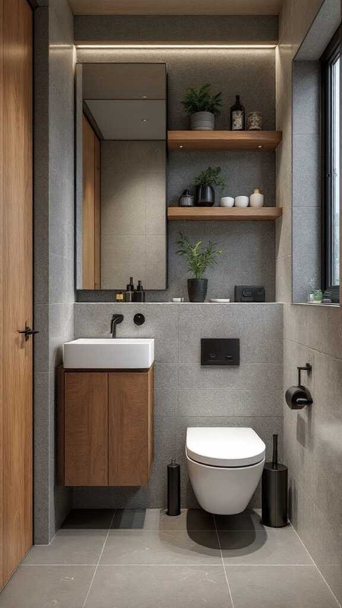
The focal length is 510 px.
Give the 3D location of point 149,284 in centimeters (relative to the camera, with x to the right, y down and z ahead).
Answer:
(-13, -11, 301)

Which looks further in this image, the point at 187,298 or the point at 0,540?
the point at 187,298

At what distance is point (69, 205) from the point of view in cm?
284

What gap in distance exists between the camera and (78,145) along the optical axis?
2.97 m

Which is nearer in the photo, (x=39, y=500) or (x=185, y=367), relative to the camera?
(x=39, y=500)

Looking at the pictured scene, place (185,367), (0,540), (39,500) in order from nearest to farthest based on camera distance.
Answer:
(0,540) → (39,500) → (185,367)

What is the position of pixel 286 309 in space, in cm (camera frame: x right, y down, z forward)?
(62, 3, 274)

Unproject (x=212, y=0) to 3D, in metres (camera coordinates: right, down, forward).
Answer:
(0.23, -1.70, 2.83)

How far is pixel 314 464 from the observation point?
2.17m

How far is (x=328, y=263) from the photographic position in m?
2.52

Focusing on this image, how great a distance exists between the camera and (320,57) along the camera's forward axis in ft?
8.30

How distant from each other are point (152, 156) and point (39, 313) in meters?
1.22

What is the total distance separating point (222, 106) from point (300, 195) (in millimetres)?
871

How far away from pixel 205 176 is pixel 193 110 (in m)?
0.38

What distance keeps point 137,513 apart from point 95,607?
89 centimetres

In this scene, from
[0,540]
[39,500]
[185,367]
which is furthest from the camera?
[185,367]

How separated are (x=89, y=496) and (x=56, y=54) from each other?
2.33 meters

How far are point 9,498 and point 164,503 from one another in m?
1.05

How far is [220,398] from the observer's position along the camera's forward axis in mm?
2820

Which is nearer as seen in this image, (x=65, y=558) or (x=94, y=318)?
(x=65, y=558)

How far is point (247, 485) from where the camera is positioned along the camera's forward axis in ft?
7.18

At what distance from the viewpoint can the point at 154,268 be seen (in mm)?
3004

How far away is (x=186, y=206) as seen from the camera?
9.65ft
